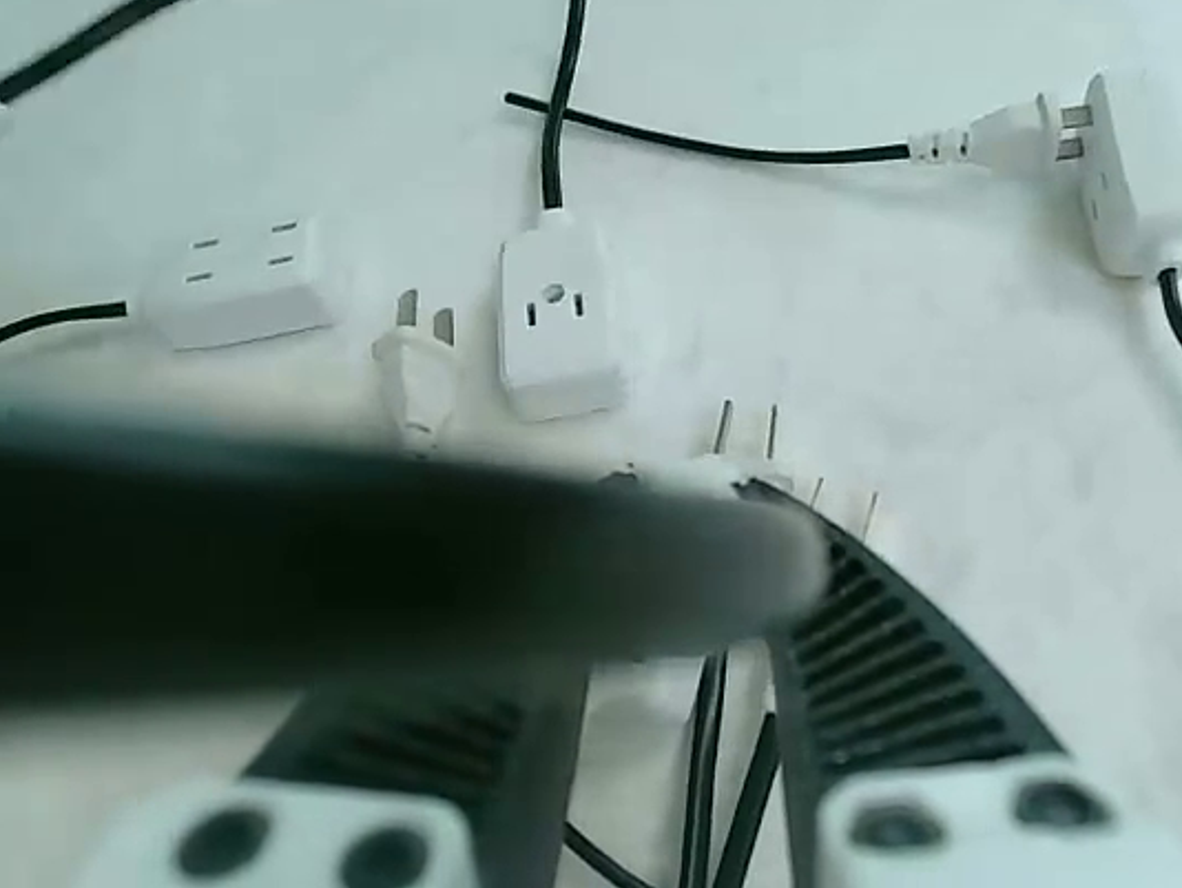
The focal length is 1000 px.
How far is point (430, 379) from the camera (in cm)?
24.2
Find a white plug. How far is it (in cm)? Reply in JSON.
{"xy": [563, 368], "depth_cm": 23.7}
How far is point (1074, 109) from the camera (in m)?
0.264
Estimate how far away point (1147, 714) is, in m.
0.200
